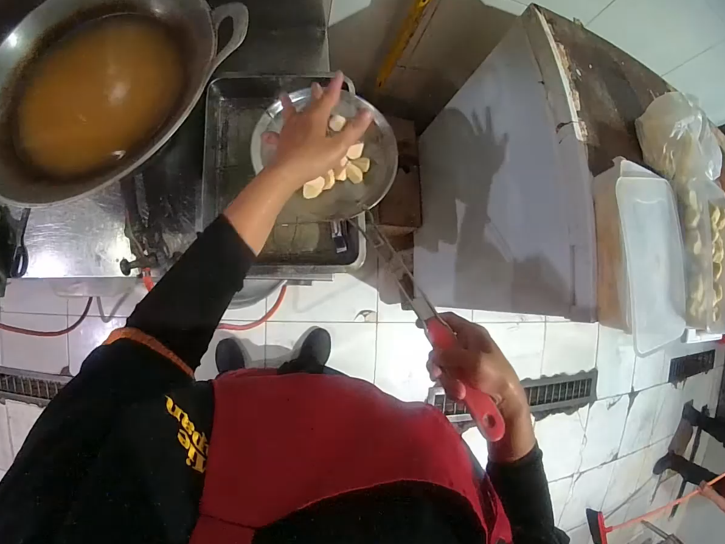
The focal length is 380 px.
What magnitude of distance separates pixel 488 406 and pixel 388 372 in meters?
1.06

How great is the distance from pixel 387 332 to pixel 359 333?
11.2 cm

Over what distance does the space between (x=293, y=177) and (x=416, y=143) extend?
38.35 inches

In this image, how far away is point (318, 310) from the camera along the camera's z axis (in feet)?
4.30

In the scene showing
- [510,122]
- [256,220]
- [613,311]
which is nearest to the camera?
[256,220]

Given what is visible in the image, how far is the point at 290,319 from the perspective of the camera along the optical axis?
1299 mm

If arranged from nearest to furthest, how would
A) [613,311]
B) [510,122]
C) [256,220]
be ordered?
[256,220] < [613,311] < [510,122]

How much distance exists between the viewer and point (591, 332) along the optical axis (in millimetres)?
1668

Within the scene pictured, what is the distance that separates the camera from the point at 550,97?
1.794ft

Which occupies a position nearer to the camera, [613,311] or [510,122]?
[613,311]

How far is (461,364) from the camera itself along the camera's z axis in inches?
14.93

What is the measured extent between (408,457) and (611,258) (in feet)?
1.45

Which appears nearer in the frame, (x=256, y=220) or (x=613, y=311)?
(x=256, y=220)

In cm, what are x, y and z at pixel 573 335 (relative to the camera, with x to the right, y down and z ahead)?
(105.2, 27.5, 160.8)

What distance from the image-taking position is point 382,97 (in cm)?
122.6

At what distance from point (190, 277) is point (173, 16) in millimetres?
459

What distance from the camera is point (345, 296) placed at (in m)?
1.34

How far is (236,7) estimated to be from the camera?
40.1 centimetres

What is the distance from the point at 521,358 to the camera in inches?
61.37

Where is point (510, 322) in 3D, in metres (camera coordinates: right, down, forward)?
(0.648, 0.201, 1.526)

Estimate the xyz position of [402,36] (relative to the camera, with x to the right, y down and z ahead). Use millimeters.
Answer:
(141, -604, 835)

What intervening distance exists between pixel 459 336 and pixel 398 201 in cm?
84.3
